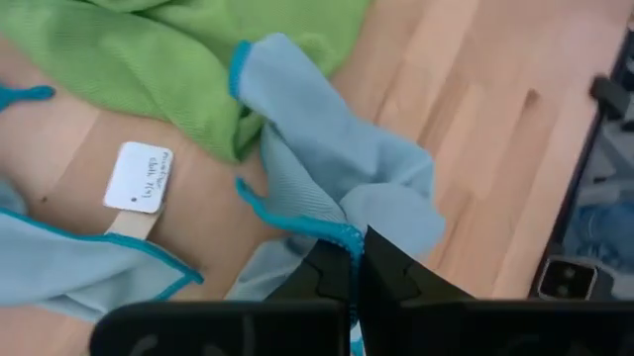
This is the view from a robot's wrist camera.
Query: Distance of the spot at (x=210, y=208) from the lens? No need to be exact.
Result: about 10 inches
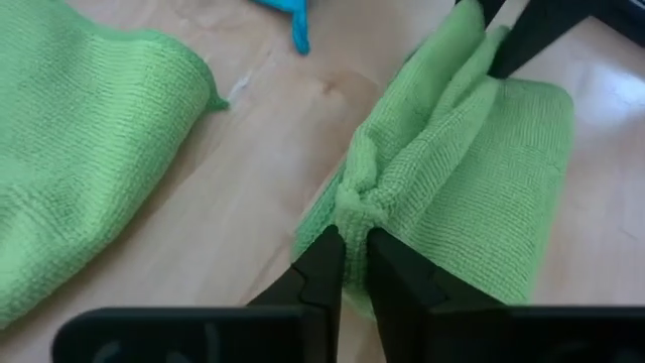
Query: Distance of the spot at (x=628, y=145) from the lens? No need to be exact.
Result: about 9 inches
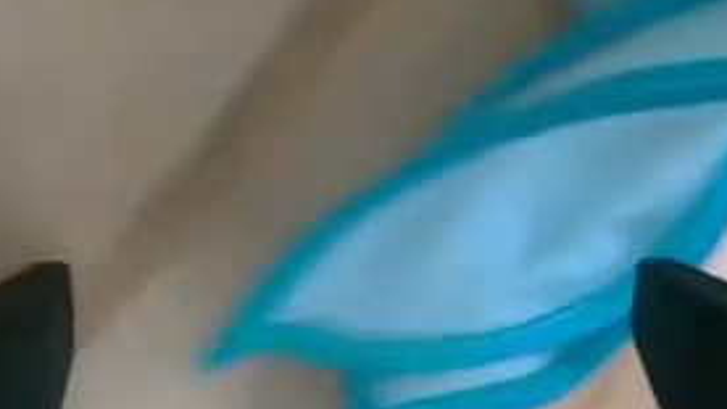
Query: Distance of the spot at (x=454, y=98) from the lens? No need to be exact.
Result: about 6 inches
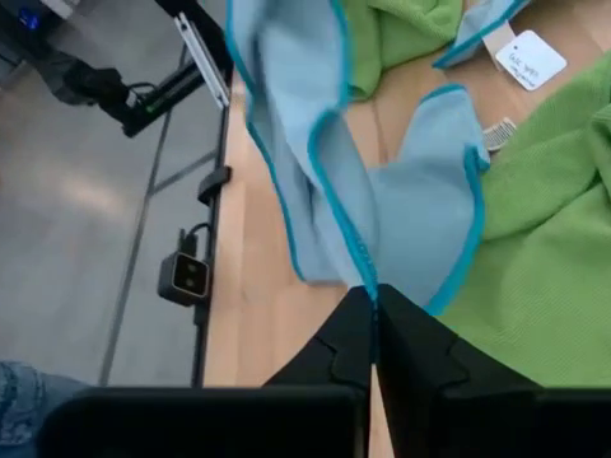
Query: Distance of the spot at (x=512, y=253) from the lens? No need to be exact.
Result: about 10 inches
